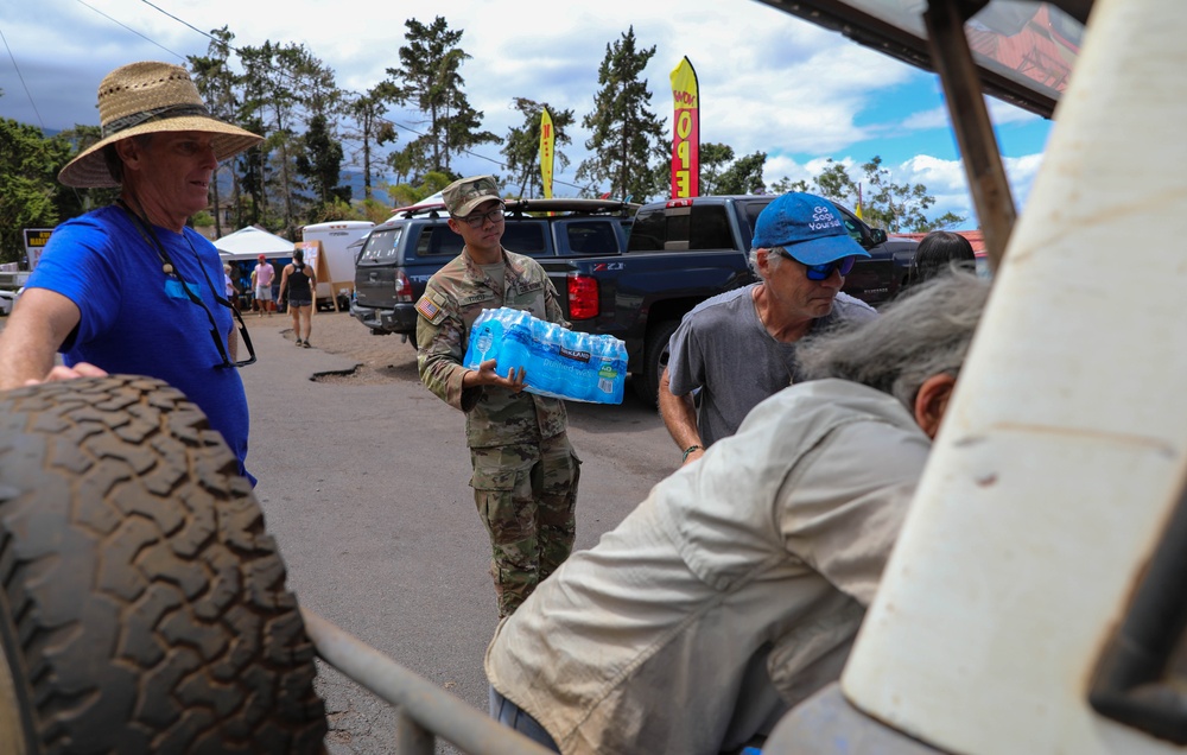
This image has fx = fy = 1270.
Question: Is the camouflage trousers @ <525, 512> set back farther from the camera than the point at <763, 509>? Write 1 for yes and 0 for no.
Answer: 1

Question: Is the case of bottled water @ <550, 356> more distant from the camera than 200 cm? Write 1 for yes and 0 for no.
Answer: 1

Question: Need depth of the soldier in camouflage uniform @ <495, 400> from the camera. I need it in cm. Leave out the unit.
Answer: 376.1

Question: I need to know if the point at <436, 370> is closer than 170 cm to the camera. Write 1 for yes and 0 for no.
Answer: 0

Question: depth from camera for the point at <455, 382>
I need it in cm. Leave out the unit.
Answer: 370.5

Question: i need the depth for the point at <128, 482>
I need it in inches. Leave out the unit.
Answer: 74.7

